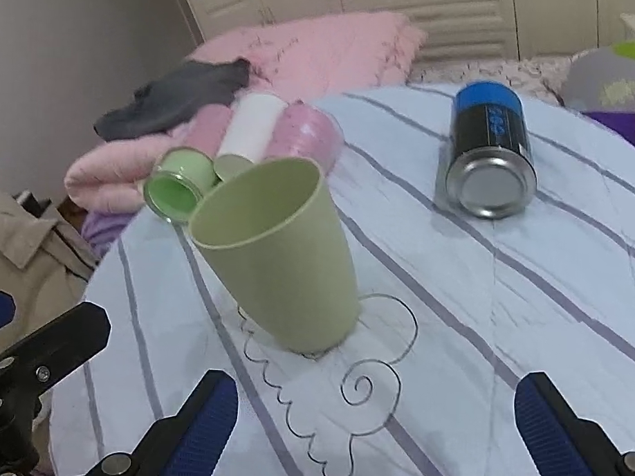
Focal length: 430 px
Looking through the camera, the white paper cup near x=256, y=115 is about 0.393 metres away.
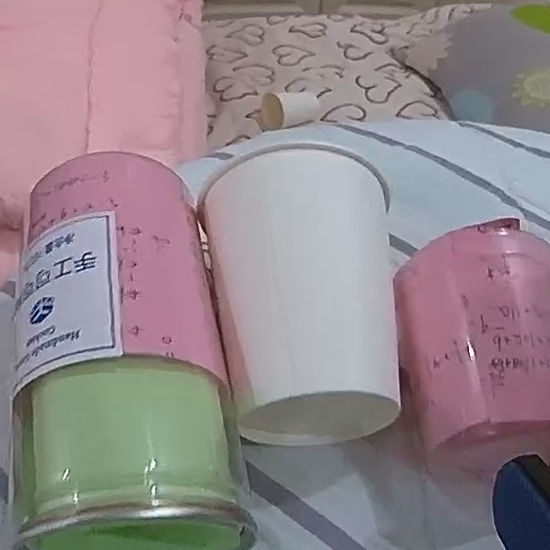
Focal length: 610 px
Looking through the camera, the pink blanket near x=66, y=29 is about 0.785 metres away.
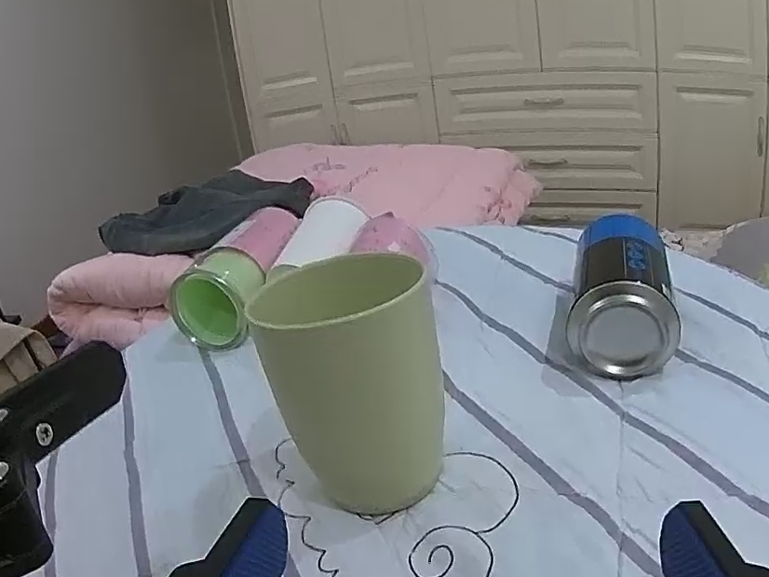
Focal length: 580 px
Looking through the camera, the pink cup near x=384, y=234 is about 0.393 metres away.
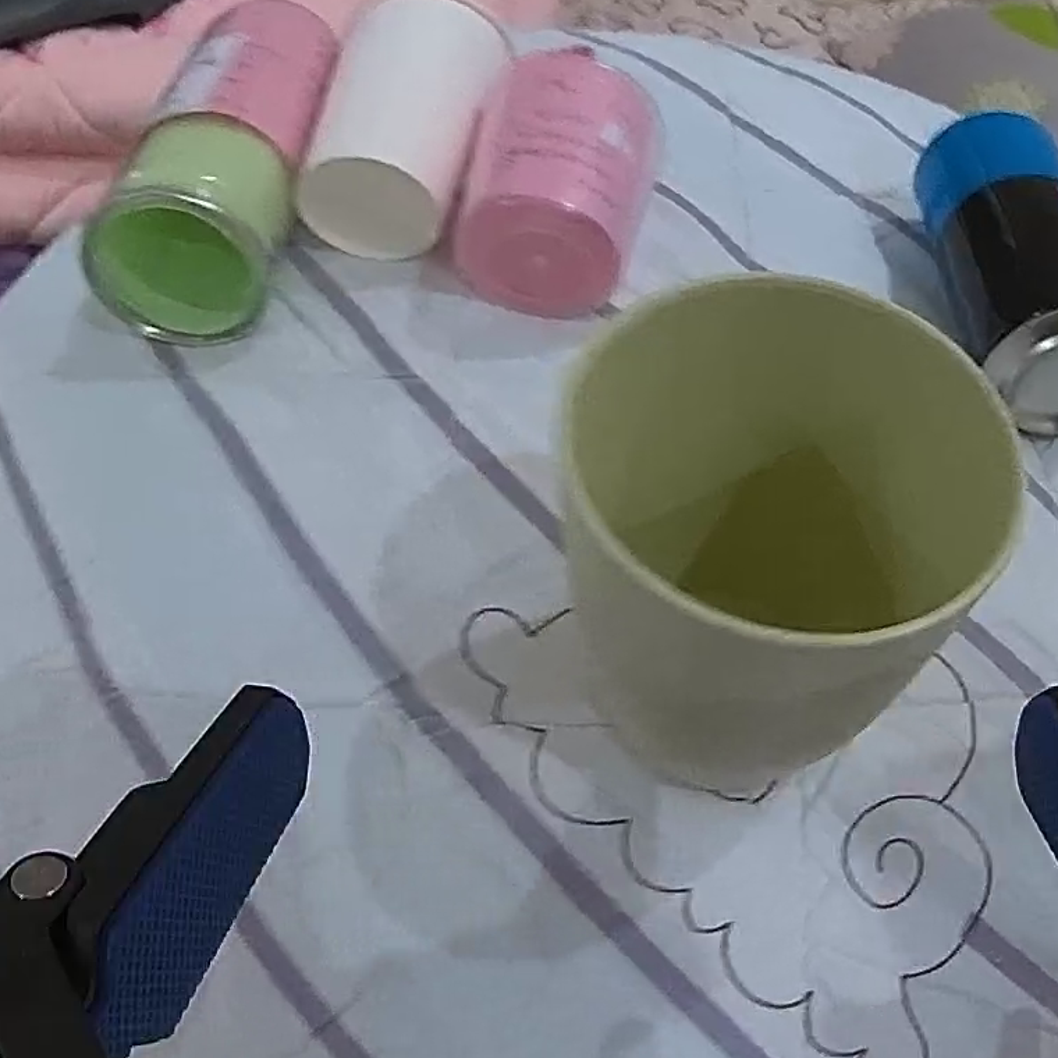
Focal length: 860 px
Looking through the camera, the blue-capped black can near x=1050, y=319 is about 0.239 metres away.
